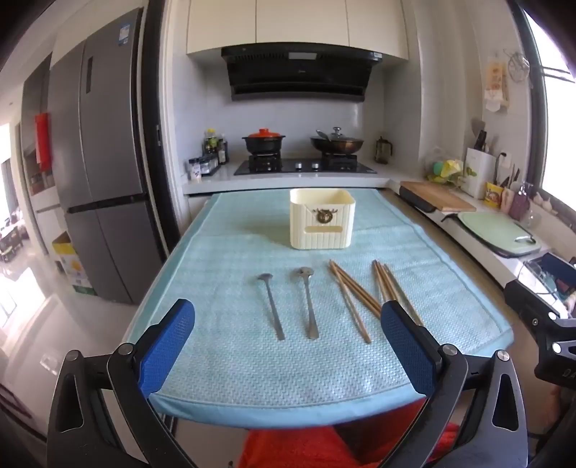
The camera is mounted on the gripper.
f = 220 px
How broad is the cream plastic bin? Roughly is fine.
0.15 metres.
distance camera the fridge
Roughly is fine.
1.01 metres.
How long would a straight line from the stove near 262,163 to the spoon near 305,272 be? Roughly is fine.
0.87 metres.
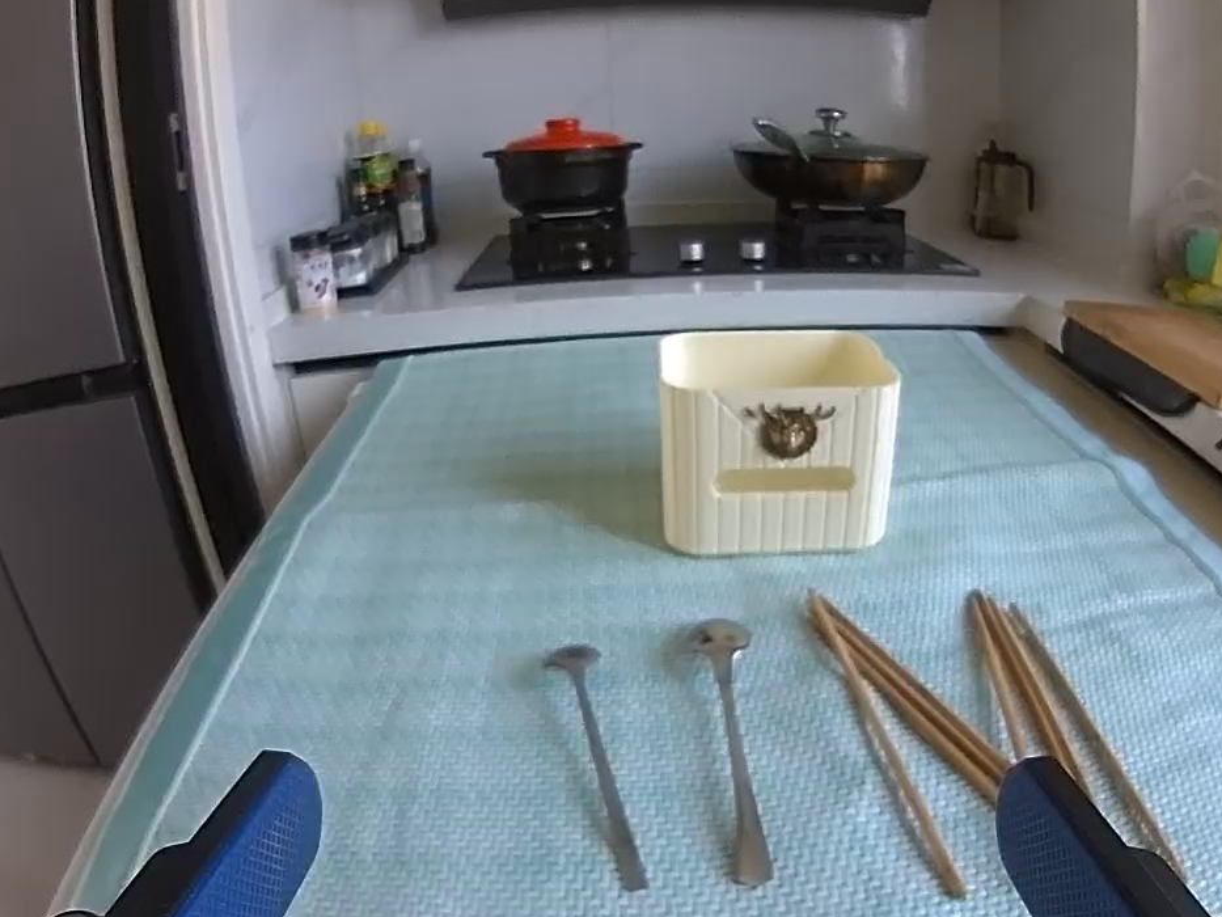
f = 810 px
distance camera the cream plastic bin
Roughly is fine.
0.51 metres.
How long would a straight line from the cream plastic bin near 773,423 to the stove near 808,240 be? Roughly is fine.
0.77 metres.
